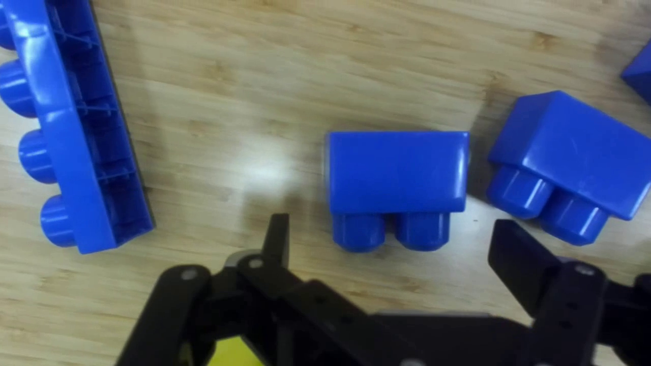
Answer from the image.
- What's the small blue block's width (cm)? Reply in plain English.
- That'd be about 6.0 cm.
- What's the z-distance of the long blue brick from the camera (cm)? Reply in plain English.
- Roughly 16.2 cm from the viewpoint.
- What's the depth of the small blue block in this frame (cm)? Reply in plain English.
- Roughly 16.2 cm from the viewpoint.
